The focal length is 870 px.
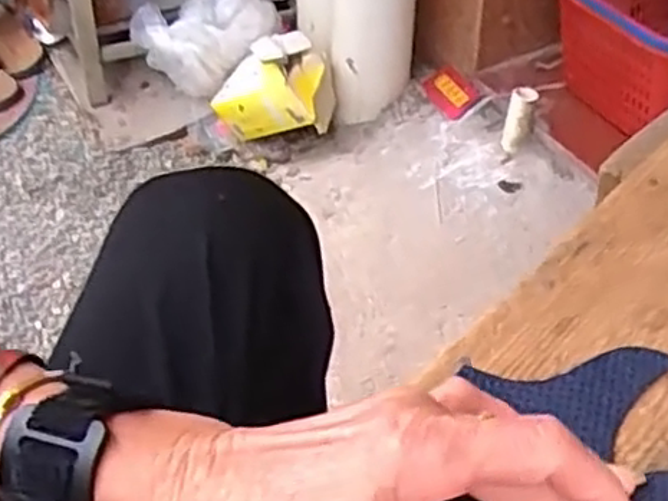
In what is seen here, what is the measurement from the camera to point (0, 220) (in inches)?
43.96

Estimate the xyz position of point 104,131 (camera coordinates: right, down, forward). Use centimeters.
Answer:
(-31.2, -16.3, 121.0)

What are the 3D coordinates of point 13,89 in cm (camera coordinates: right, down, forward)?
(-45.5, -22.9, 127.1)

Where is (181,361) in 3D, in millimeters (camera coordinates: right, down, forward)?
(-76, 55, 445)

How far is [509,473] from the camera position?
263mm

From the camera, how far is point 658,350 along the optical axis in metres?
0.362

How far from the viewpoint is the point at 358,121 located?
1163 mm

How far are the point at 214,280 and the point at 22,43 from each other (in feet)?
3.435

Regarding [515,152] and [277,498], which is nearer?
[277,498]

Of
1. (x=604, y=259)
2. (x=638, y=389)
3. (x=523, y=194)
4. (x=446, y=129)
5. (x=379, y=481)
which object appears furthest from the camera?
(x=446, y=129)

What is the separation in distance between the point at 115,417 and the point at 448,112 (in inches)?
34.90

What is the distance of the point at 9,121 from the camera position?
123.3cm

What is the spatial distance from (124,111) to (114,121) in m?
0.026

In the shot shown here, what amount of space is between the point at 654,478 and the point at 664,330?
0.070 m

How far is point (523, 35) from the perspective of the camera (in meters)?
1.131

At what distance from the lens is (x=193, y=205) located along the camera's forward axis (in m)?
0.442

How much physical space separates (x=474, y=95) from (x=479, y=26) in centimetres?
8.8

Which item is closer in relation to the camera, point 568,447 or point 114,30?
point 568,447

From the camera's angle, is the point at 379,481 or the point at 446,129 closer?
the point at 379,481

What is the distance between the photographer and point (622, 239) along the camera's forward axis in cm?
40.5

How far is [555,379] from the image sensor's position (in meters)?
0.361

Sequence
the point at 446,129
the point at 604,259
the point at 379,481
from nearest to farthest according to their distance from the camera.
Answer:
the point at 379,481
the point at 604,259
the point at 446,129

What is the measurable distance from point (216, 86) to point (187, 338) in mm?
780
